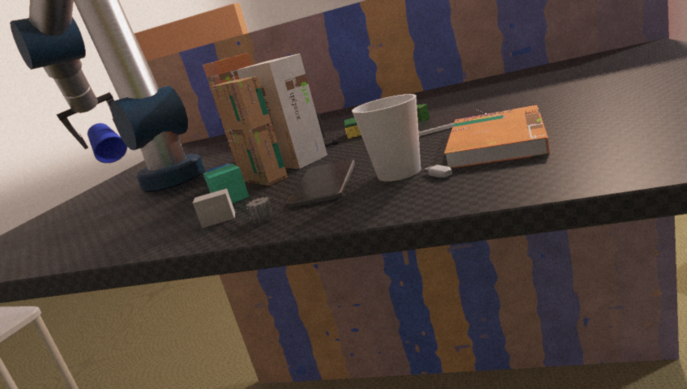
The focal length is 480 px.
**Estimate how far point x=407, y=135 lies from the book seen at x=497, y=138 in the physical scene. I need it in centimeters. Return JSON.**
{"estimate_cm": 11.5}

**What is the distance between the cube seen at x=228, y=181 and point x=305, y=163, measured point to point in centimeters? Return JSON.**
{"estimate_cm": 15.0}

**closer one? the cup seen at x=108, y=146 / the book seen at x=497, y=138
Return JSON.**
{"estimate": "book"}

**What's the distance from my viewpoint to the cube seen at x=228, y=181 in centimeters? Return JSON.**
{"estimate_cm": 70.0}

